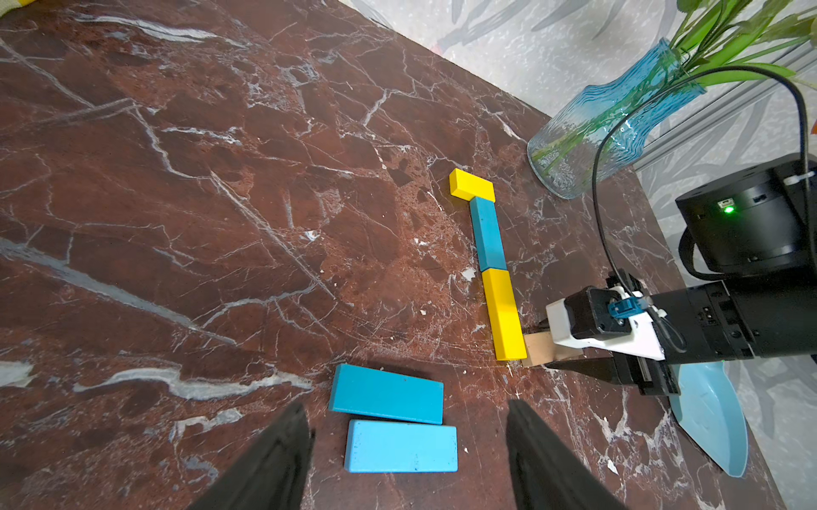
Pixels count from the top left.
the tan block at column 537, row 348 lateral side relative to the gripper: right
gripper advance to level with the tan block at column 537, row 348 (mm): 163
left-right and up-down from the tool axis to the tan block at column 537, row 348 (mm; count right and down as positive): [138, 130]
